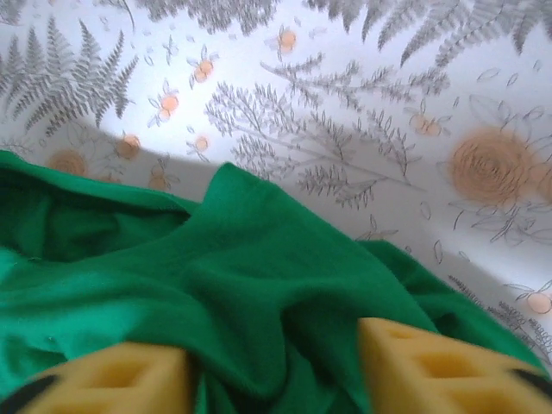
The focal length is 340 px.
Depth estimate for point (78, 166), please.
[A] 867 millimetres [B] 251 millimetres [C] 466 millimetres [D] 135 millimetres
[B]
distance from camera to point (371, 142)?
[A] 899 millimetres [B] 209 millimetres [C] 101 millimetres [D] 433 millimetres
[B]
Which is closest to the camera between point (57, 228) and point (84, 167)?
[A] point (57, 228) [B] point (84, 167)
[A]
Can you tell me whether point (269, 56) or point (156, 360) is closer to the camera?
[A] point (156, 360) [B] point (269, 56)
[A]
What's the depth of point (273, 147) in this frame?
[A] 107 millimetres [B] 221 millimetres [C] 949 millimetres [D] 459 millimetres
[B]
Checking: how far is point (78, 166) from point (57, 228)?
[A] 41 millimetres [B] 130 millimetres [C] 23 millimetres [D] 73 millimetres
[D]
